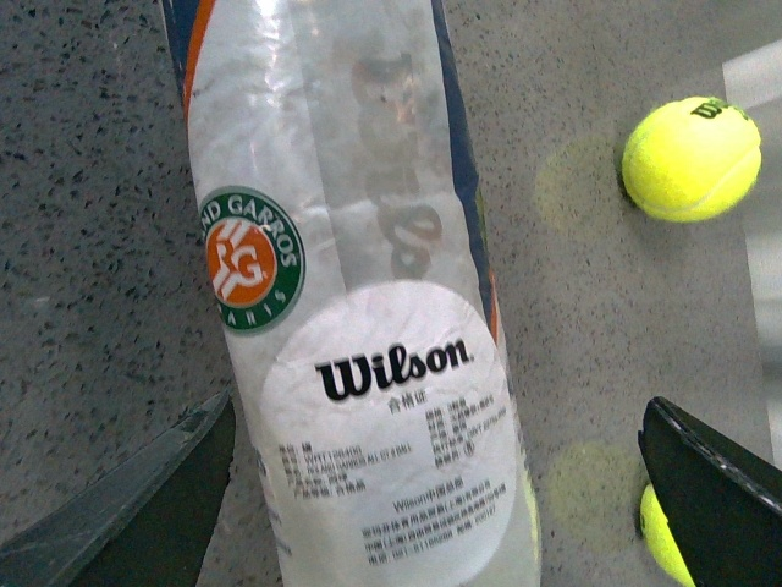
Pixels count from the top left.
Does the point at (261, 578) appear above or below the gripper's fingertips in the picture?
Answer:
below
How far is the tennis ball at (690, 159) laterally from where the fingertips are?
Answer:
14.3 cm to the right
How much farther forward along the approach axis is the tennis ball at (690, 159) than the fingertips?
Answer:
17.2 cm
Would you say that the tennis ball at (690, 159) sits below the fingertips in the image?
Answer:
no
